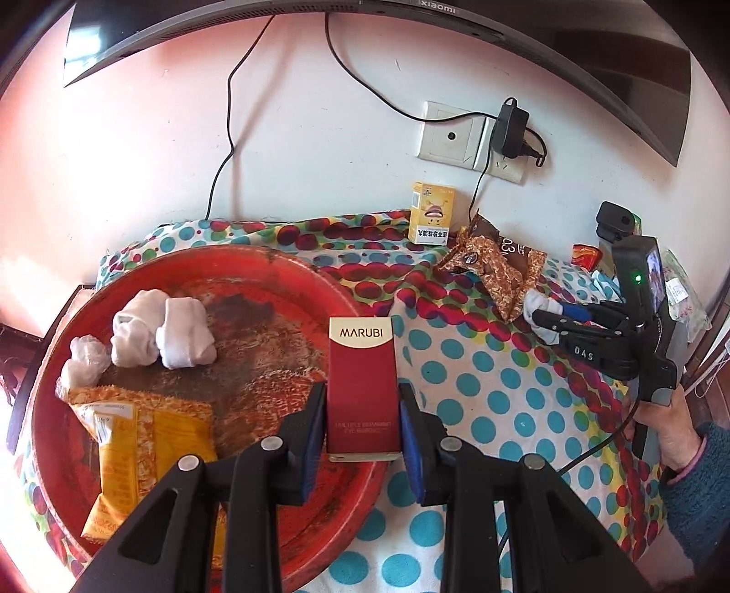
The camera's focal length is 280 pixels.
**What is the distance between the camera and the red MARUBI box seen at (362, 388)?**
About 10.0 cm.

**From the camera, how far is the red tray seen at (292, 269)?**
Looks like 26.3 cm.

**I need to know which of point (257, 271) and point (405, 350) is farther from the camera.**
point (257, 271)

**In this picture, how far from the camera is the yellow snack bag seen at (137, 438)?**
The yellow snack bag seen at (137, 438) sits about 10.5 cm away.

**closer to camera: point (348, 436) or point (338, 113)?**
Point (348, 436).

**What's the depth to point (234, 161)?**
That's 32.3 cm.

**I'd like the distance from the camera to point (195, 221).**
Its depth is about 34.0 cm.

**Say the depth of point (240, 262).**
Somewhere near 27.6 cm.

